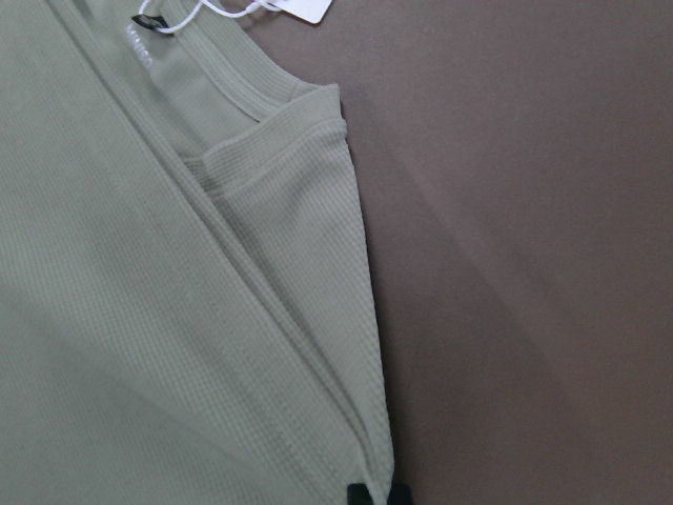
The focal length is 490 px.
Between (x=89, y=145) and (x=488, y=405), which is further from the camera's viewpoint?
(x=89, y=145)

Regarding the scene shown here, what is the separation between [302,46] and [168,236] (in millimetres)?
103

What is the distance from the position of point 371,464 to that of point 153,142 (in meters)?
0.165

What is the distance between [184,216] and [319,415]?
4.01 inches

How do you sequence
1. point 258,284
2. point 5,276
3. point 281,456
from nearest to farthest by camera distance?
point 281,456
point 258,284
point 5,276

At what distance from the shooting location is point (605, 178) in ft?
0.621

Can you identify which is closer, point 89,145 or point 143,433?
point 143,433

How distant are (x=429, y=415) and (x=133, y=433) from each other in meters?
0.126

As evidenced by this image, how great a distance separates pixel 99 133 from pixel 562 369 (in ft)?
0.738

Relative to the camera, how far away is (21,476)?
21.9 centimetres

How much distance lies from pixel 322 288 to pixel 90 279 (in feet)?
0.344

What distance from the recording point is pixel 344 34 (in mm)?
216

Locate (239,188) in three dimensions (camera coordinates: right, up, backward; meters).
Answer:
(-0.043, 0.027, -0.213)

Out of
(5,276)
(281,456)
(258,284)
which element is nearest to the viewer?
(281,456)

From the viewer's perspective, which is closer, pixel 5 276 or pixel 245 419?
pixel 245 419

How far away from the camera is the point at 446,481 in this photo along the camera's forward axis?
0.184 m

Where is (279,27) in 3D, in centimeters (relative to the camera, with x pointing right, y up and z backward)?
(-2.7, 10.2, -22.2)

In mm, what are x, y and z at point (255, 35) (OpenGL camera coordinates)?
(-38, 99, -223)

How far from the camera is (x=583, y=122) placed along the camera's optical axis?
194 millimetres

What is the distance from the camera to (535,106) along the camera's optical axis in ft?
0.647

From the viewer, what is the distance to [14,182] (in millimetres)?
234

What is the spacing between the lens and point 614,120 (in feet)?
0.630

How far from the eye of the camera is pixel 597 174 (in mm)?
190
